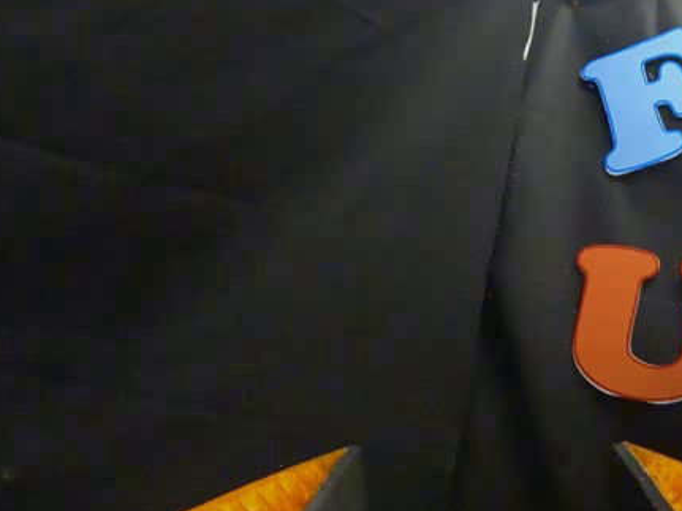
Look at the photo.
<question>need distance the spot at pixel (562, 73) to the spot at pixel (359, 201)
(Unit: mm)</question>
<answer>Approximately 670 mm.</answer>
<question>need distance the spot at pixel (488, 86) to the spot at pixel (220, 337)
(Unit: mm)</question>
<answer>Approximately 752 mm.</answer>
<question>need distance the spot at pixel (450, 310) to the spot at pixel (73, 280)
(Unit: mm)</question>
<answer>Approximately 673 mm.</answer>
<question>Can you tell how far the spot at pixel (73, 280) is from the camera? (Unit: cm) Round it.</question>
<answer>Close to 53 cm.</answer>
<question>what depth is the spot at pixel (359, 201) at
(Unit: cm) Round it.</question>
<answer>Depth: 78 cm.</answer>
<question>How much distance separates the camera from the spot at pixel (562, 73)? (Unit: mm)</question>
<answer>It's about 1034 mm away.</answer>
